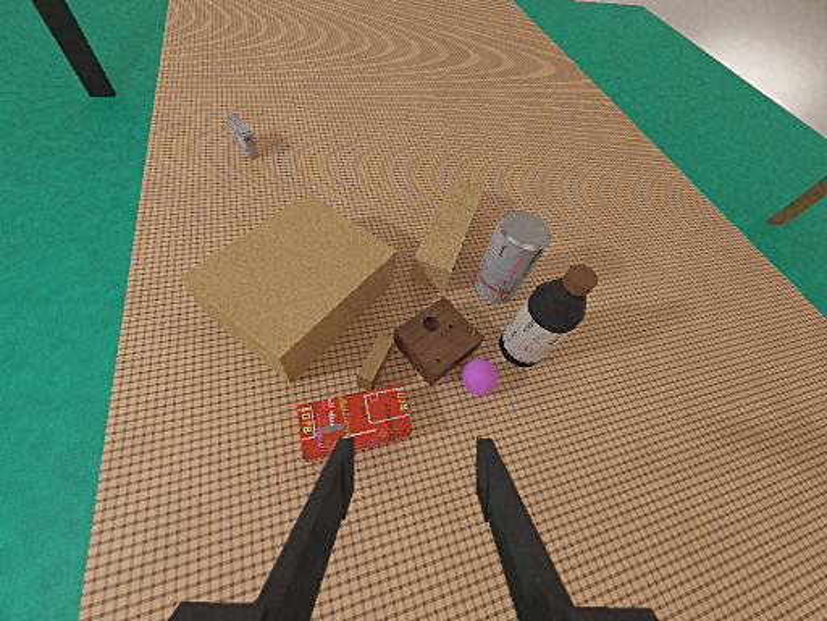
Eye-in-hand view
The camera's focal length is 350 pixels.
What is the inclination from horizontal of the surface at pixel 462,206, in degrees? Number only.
0

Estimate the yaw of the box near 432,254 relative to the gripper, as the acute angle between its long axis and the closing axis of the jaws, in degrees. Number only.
71

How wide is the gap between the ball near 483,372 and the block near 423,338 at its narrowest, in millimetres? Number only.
10

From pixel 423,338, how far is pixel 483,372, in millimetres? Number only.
81

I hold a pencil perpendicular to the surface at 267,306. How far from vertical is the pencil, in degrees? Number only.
0

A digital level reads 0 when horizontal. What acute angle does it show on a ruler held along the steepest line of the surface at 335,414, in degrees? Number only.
0

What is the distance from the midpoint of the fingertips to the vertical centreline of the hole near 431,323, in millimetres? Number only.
204

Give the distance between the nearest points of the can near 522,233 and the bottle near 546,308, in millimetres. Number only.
40

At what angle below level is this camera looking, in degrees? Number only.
57

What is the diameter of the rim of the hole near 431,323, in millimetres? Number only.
22

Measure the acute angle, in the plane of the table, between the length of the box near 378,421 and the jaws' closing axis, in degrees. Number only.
16

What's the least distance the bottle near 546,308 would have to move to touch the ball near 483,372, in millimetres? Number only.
37

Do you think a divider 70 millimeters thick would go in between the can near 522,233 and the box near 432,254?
no

